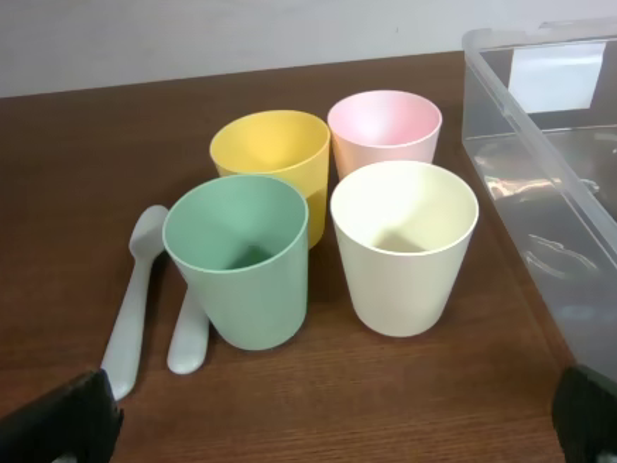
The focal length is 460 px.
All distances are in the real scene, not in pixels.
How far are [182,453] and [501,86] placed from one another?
0.29 m

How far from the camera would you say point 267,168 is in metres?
0.34

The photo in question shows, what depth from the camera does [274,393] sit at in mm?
257

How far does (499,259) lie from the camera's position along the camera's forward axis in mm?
311

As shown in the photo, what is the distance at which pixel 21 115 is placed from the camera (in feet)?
1.84

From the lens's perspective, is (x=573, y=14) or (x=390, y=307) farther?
(x=573, y=14)

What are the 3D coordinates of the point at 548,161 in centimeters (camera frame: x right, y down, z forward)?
(12.9, -3.8, 23.7)

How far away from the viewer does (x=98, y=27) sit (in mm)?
555

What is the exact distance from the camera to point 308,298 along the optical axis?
0.996ft

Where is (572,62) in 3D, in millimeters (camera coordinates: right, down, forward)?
(225, -144, 373)

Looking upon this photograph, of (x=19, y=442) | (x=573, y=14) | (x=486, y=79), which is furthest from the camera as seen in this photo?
(x=573, y=14)

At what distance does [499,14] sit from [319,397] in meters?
0.53

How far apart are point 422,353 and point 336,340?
0.169 feet

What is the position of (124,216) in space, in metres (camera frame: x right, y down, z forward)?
(-0.152, -0.012, 0.392)

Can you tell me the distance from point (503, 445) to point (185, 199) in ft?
0.68

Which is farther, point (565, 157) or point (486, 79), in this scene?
point (565, 157)

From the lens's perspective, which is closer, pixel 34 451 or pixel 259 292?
pixel 34 451

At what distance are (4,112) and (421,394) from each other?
58.1 centimetres

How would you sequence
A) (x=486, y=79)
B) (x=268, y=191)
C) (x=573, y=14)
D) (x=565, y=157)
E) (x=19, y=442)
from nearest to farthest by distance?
1. (x=19, y=442)
2. (x=268, y=191)
3. (x=486, y=79)
4. (x=565, y=157)
5. (x=573, y=14)

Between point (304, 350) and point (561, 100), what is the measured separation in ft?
1.06

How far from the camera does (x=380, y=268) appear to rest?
22.0 cm

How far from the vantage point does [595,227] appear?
200mm

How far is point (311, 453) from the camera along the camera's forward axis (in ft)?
0.75
